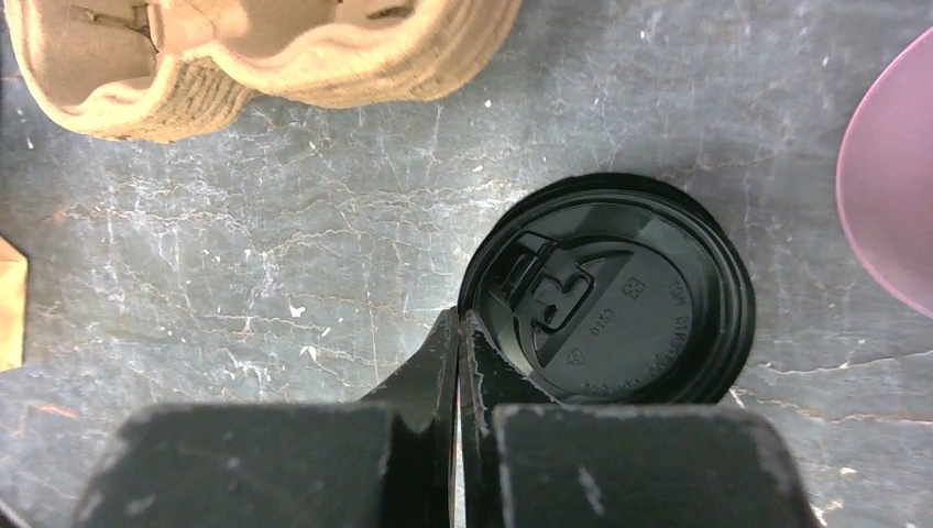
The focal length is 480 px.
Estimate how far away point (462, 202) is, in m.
0.21
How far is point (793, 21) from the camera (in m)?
0.15
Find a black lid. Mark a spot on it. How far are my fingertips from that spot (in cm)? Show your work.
Where the fingertips would meet: at (459, 319), depth: about 15.0 cm
Black lid: at (607, 286), depth: about 15.3 cm
Ahead = object depth - fingertip depth = 15.3 - 15.0 = 0.3 cm
Right of the fingertips: about 4.8 cm
Down from the fingertips: about -1.0 cm
Straight-line distance = sqrt(ahead^2 + right^2 + down^2) = sqrt(0.3^2 + 4.8^2 + (-1.0)^2) = 4.9 cm
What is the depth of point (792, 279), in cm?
16.6
